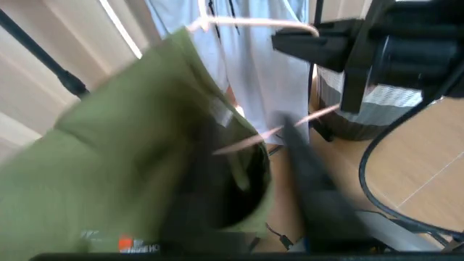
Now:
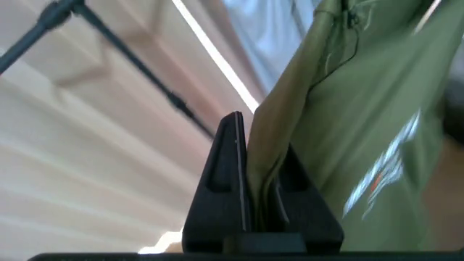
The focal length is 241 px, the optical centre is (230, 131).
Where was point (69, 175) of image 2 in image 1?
out of view
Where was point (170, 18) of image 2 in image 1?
out of view
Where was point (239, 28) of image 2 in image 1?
[152, 10]
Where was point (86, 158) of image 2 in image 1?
out of view
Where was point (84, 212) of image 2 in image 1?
out of view
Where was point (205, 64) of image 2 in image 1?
[111, 41]
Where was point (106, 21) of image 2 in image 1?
out of view
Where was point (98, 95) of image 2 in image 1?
out of view
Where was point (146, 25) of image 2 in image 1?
out of view
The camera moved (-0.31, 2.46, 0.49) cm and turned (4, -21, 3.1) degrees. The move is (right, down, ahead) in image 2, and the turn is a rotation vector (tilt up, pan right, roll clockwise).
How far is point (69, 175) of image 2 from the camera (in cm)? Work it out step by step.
Match in image 1: out of view, so can't triangulate
Depth by eye ≈ 87.4 cm
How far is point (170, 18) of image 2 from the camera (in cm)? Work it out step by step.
Match in image 1: out of view, so can't triangulate
Depth by eye ≈ 68.1 cm
